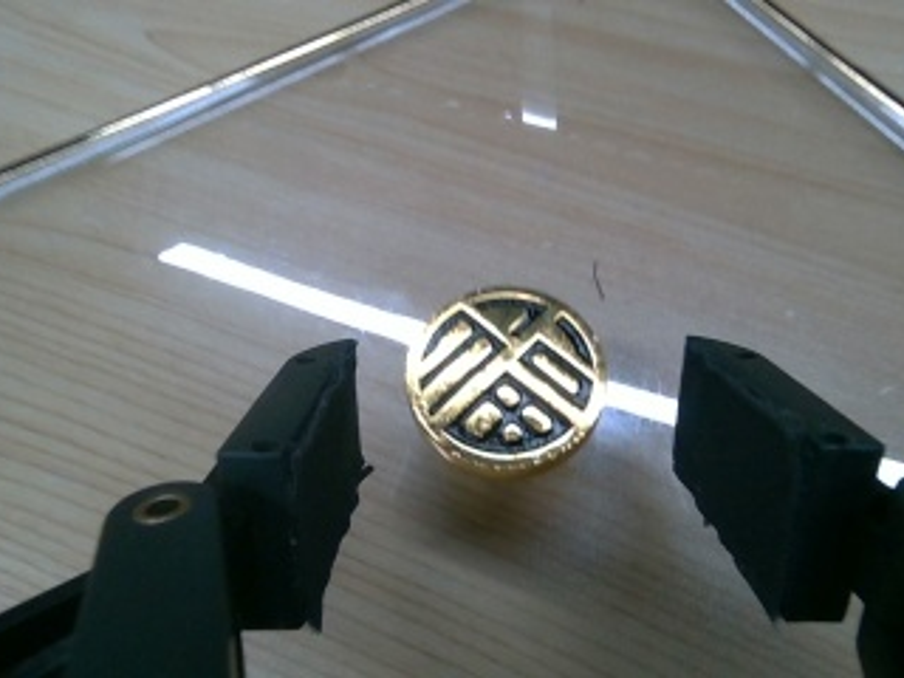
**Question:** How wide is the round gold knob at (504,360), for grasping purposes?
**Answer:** About 35 mm

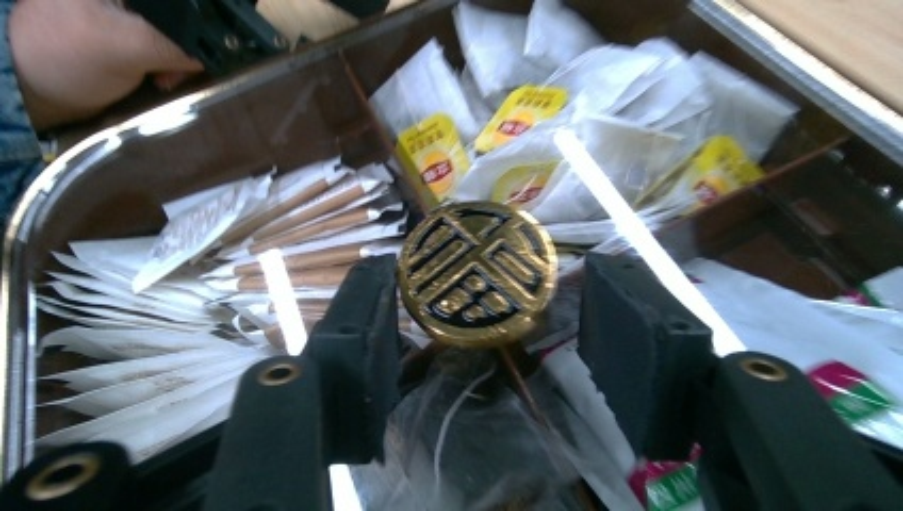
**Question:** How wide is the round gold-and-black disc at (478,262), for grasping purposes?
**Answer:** About 30 mm

